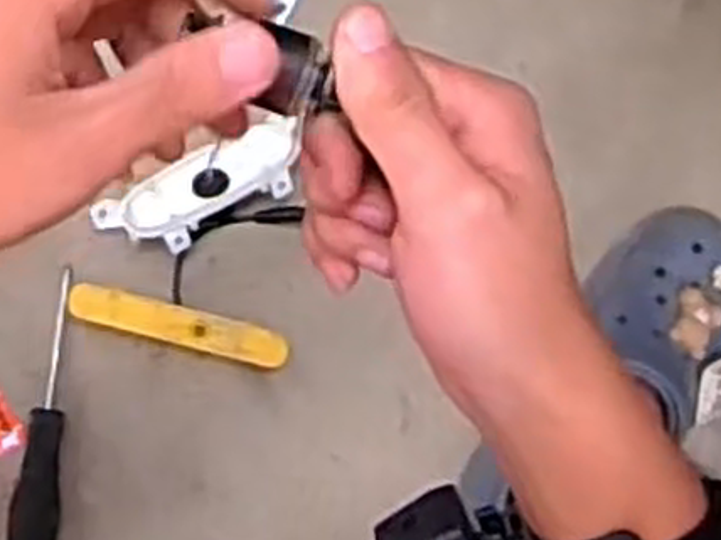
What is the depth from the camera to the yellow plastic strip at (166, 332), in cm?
83.7
